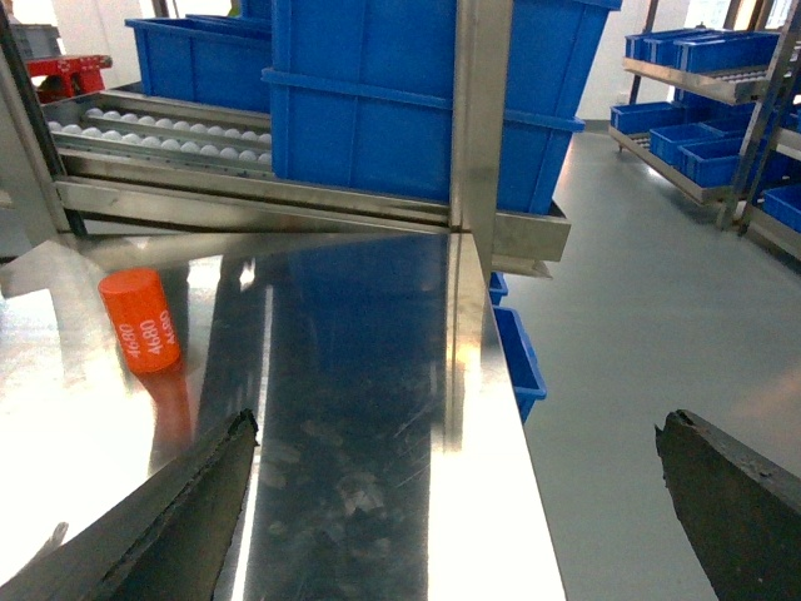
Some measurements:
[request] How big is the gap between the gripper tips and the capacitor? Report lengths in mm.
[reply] 401 millimetres
